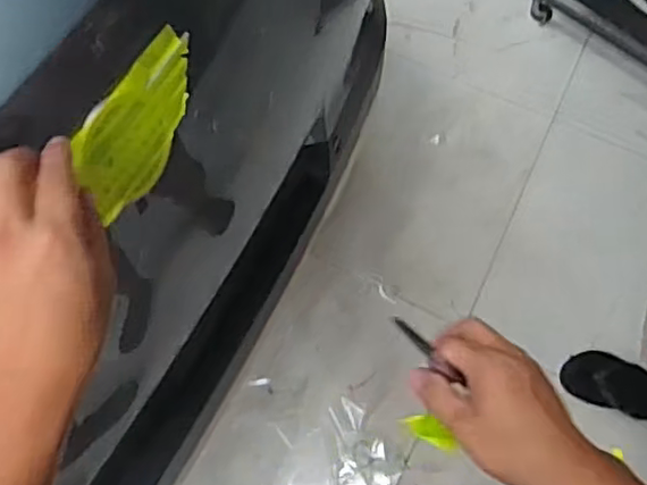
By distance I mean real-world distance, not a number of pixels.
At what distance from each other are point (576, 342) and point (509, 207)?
1.030 ft

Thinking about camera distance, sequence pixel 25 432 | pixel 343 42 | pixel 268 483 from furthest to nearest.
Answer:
pixel 268 483 > pixel 343 42 > pixel 25 432

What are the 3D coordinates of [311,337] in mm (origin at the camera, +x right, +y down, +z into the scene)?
(-23, 182, 1407)

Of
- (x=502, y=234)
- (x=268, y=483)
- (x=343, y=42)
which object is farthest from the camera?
(x=502, y=234)

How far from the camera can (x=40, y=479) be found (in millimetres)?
344

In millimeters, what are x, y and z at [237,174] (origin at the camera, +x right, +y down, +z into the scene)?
(-110, -90, 890)

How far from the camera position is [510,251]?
5.012ft

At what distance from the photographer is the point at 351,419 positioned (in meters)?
1.374

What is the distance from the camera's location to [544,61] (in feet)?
5.741

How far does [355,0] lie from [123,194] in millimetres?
548

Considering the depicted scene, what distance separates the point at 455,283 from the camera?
1.510m

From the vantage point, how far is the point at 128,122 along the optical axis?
47.1cm

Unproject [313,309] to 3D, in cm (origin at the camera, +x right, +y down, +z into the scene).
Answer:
(-1.9, 12.8, 142.3)

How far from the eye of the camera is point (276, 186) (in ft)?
3.009

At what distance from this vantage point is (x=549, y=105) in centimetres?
174.1

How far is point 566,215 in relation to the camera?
59.89 inches

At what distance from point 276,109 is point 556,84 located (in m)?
1.106

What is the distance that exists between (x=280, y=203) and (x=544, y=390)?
1.731ft

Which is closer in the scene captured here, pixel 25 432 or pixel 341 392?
pixel 25 432

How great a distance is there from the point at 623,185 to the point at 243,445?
0.959 metres

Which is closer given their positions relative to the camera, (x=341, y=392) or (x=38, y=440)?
(x=38, y=440)

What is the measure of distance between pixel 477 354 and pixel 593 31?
1.451 m
